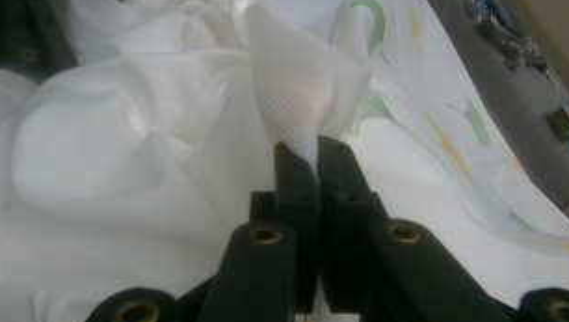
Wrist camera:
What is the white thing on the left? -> Fabric
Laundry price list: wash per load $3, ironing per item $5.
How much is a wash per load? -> A wash costs $3 per load.
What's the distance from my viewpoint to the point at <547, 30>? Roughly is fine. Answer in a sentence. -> I'd estimate 1.6 m.
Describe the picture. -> A black gripper pinches a ribbed white piece of fabric above a pile of white cloth, some of it with green and orange patterns.
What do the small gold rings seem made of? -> Brass-coloured metal
